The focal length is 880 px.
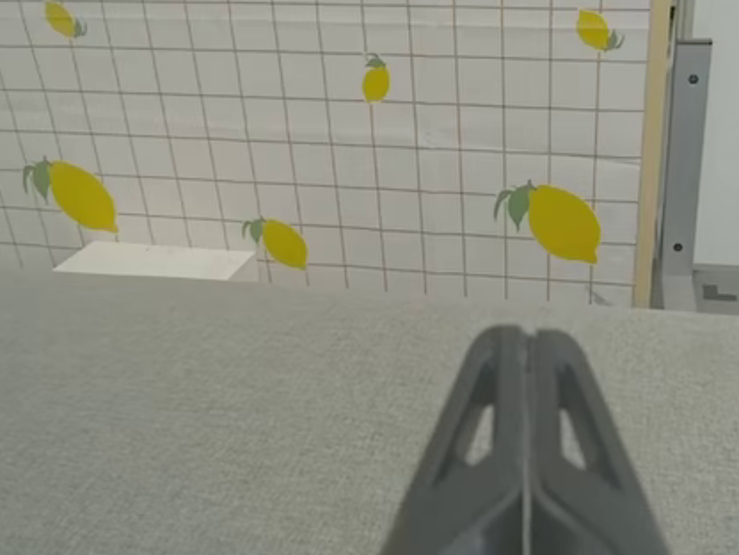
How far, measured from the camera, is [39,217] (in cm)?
119.2

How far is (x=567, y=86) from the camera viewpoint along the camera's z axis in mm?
907

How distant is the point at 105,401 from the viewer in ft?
1.337

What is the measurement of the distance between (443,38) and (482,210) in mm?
197

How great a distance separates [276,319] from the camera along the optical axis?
18.88 inches

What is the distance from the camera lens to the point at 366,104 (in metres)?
0.983

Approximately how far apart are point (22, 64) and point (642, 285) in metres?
0.768

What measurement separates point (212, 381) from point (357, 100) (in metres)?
0.618

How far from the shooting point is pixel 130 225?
1.155 meters

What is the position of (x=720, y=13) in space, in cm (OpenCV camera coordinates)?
(40.7, -30.6, 97.4)

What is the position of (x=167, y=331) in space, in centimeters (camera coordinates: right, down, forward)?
(-10.1, 2.8, 47.3)

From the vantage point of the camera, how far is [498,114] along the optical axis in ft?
3.091

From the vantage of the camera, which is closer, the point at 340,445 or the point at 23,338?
the point at 340,445

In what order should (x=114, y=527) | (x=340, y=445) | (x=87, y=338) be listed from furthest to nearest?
(x=87, y=338) > (x=340, y=445) > (x=114, y=527)

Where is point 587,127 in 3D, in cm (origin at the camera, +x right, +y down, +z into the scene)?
(23.4, -16.0, 91.9)

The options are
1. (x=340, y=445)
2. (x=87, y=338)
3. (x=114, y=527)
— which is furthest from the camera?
(x=87, y=338)

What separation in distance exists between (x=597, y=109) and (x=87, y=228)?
0.662 m

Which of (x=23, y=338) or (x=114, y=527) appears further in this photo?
(x=23, y=338)

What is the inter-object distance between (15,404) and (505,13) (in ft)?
2.144

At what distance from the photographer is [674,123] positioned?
974mm

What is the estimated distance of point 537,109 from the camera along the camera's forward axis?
927mm

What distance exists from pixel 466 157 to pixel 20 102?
0.547 metres
